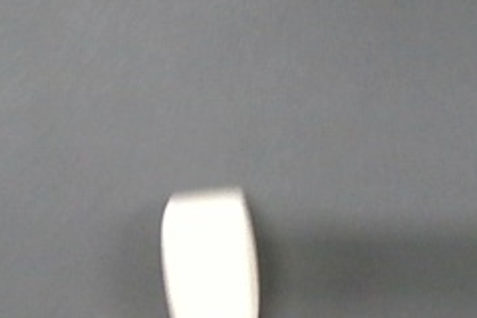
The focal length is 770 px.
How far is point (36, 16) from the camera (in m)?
0.33
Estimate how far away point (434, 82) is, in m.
0.34
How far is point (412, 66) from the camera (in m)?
0.34
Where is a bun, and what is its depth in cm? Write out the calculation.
Location: (211, 269)
Edge pixels: (161, 275), (256, 266)
Size in pixels = sqrt((256 - 161)^2 + (275 - 266)^2) = 95 px
Actual size: about 4.0 cm
Depth = focal length * actual size / size in pixels = 770 * 4.0 / 95 = 32.4 cm
